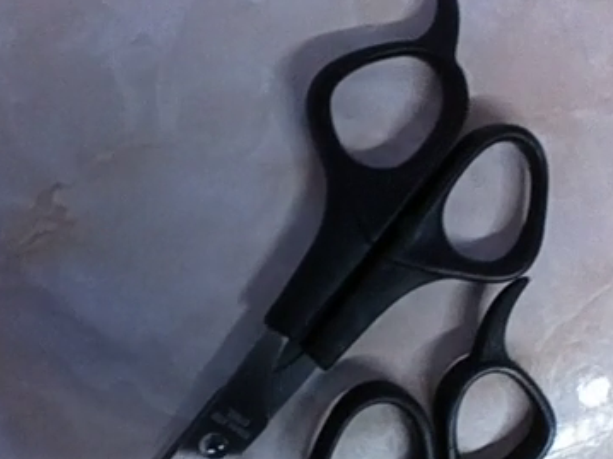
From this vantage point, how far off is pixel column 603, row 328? About 12.4 centimetres from the camera.
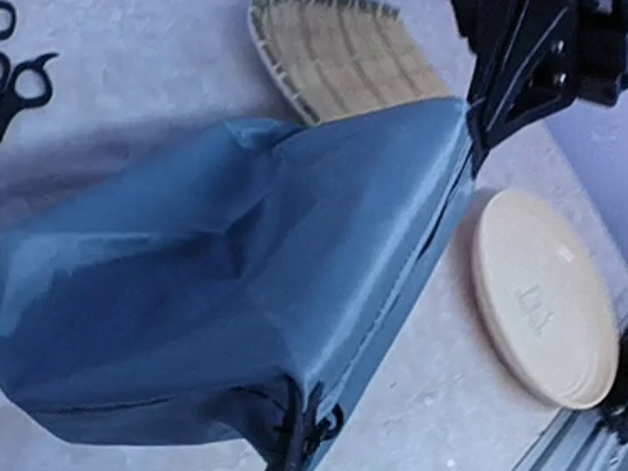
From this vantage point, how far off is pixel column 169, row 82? About 37.1 centimetres from the camera.
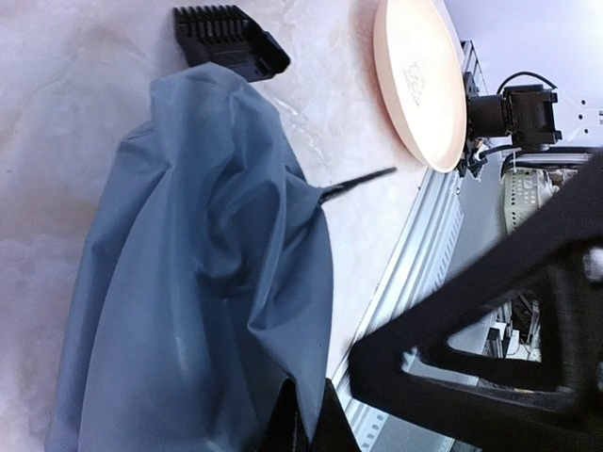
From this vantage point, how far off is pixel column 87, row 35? About 10.4 centimetres from the camera.
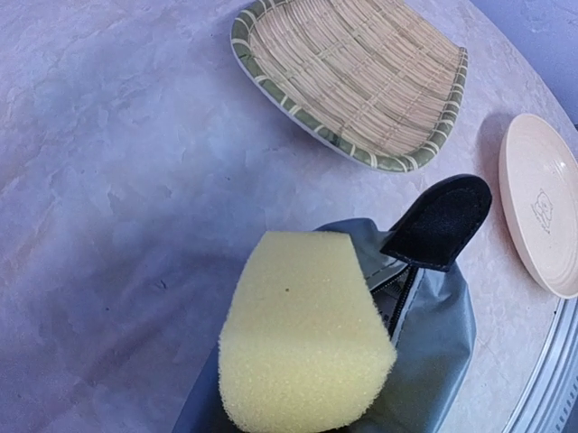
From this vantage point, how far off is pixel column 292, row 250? About 9.6 centimetres from the camera.
